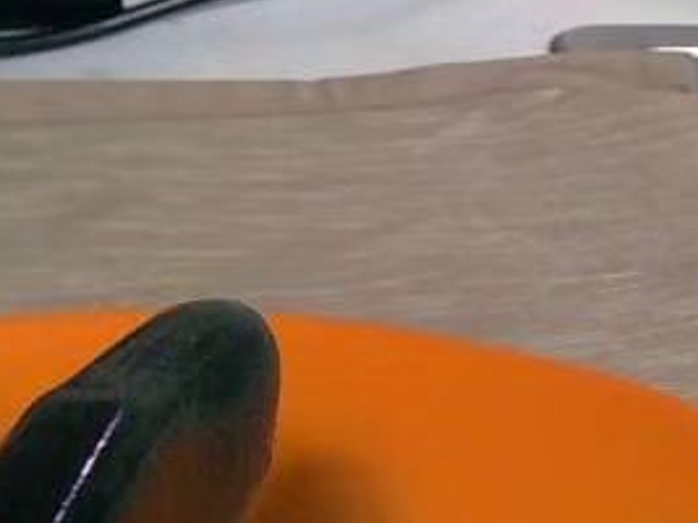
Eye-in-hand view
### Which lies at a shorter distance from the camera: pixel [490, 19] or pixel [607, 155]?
Pixel [607, 155]

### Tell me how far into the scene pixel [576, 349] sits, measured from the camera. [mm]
Approx. 235mm

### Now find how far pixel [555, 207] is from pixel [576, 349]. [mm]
Approx. 54mm

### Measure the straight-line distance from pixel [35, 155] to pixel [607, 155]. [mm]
Approx. 152mm

